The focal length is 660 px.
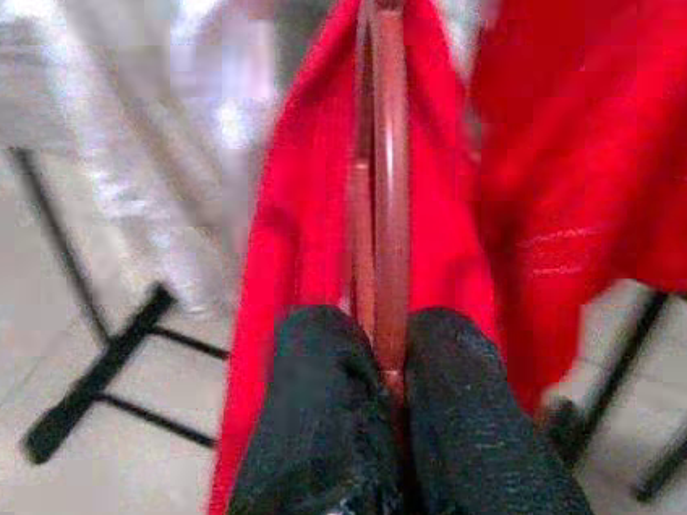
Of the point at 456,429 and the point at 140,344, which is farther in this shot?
the point at 140,344

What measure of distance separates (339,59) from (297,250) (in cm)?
5.5

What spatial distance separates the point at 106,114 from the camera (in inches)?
17.56

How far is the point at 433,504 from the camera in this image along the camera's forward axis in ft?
0.20

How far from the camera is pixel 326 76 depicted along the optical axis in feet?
0.59

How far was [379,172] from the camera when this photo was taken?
90mm

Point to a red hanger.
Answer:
(381,182)

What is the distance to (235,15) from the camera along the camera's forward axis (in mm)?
329

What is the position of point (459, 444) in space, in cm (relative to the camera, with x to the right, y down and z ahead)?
(1.1, 1.8, 6.4)

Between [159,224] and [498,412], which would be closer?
[498,412]

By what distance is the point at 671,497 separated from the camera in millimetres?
831

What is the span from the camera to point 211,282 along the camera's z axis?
0.58m

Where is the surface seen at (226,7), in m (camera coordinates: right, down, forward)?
(-0.058, -0.122, 0.320)

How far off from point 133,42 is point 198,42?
5.87 inches

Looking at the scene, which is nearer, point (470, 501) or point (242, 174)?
point (470, 501)

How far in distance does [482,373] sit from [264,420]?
26 millimetres

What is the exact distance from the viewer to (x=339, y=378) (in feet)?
0.23

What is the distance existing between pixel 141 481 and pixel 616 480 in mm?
615
